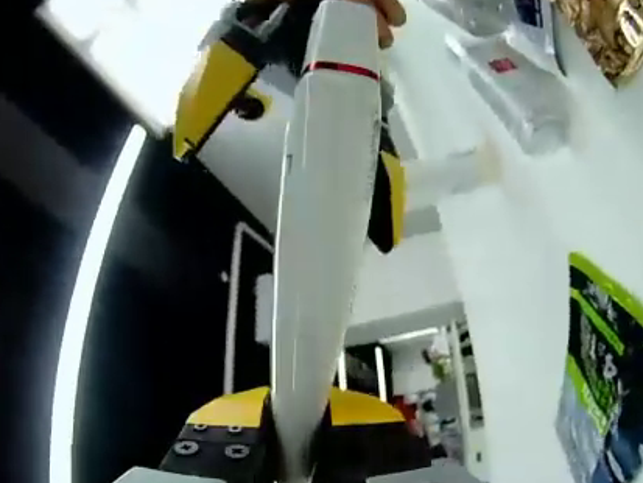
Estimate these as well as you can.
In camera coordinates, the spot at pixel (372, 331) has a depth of 311 centimetres.
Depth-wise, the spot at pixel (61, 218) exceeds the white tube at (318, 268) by 175 centimetres.
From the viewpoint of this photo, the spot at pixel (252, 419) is 8 centimetres away.
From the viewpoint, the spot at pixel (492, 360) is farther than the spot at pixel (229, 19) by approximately 44 centimetres.
